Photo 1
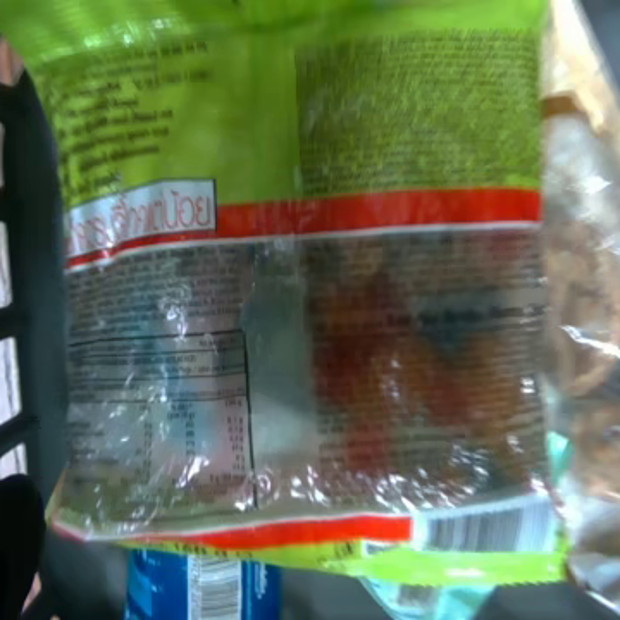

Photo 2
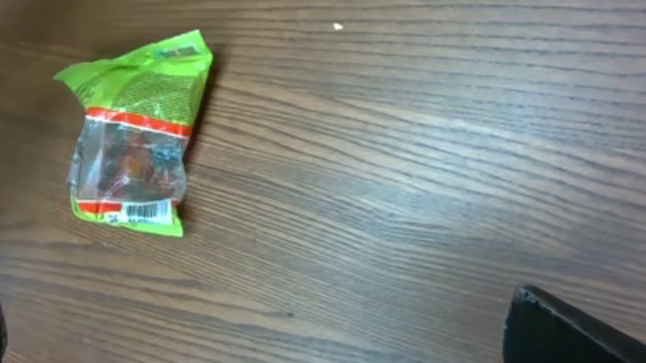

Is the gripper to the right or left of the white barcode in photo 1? Left.
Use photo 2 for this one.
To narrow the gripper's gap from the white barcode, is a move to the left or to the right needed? Left.
